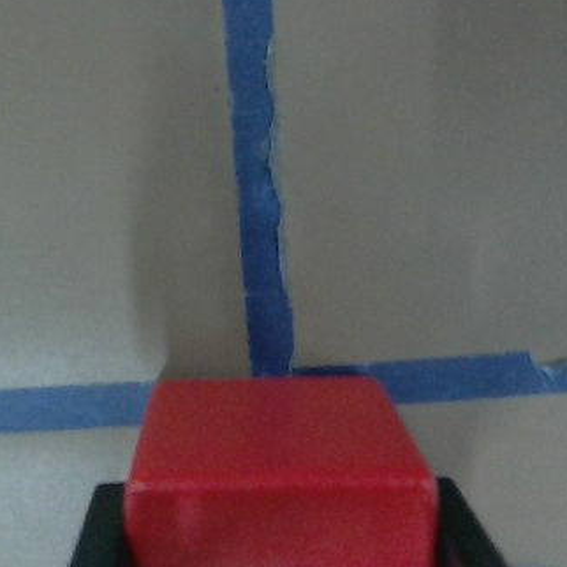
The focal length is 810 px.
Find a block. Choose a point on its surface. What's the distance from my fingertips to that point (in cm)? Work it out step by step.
Where the fingertips would meet: pixel (273, 529), depth ≈ 16.0 cm
Block: pixel (284, 486), depth ≈ 12.4 cm
Forward = object depth - fingertip depth = 12.4 - 16.0 = -3.6 cm
Right of the fingertips ≈ -0.1 cm
Down from the fingertips ≈ -2.0 cm
Straight-line distance = √(forward² + right² + down²) = √((-3.6)² + (-0.1)² + (-2.0)²) = 4.1 cm
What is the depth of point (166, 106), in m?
0.167
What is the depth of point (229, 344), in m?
0.174
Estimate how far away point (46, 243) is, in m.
0.172
